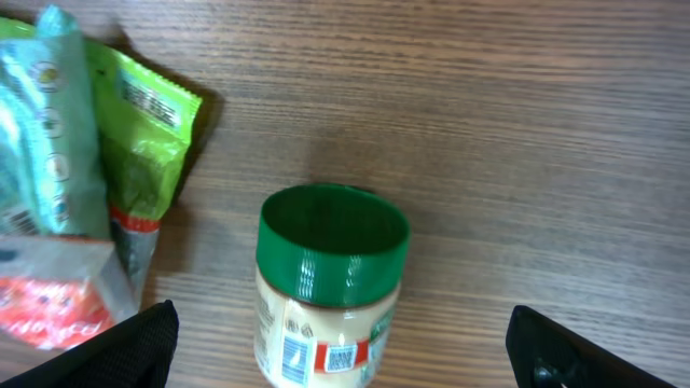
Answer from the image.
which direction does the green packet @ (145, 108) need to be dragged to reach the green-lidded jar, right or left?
right
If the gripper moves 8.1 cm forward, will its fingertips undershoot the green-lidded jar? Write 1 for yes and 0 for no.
0
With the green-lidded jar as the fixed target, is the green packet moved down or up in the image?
down
